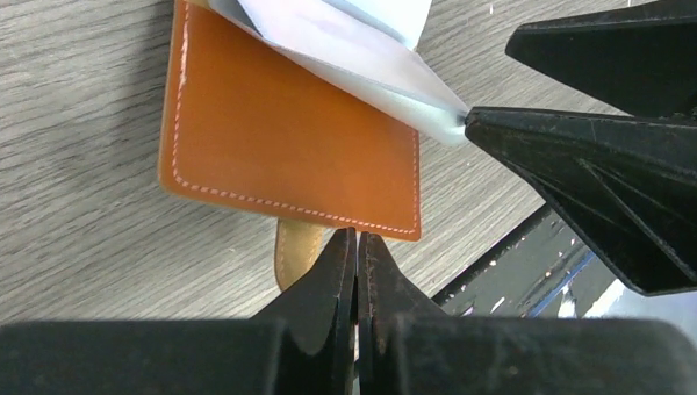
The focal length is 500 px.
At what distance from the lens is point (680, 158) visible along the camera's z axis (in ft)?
0.39

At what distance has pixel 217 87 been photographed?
14.8 centimetres

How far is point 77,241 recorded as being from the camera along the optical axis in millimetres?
149

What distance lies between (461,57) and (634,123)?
122 mm

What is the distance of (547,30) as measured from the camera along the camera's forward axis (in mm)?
163

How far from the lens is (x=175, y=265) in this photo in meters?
0.17

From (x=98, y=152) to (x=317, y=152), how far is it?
0.217 ft

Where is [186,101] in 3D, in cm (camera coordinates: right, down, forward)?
(-4.5, -2.7, 14.1)

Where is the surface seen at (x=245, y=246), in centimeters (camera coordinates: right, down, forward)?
(-3.7, 1.8, 18.6)

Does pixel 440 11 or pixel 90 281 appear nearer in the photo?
pixel 90 281

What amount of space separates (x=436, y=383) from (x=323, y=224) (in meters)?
0.14

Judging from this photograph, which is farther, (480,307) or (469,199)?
(480,307)

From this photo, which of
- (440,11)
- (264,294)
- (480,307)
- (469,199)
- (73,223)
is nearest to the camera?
(73,223)

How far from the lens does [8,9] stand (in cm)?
12.7

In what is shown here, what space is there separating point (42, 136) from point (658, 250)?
184 mm

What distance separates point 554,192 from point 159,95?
0.422ft

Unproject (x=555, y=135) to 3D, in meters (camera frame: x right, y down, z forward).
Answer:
(0.058, -0.018, 0.139)

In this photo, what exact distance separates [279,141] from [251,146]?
1.0cm

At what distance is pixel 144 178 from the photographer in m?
0.16

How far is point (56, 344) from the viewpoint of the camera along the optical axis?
33mm

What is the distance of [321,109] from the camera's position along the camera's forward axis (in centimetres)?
17.1

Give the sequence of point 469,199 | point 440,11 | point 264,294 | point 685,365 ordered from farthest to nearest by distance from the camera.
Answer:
point 469,199
point 440,11
point 264,294
point 685,365

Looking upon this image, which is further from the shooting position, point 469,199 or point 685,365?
point 469,199
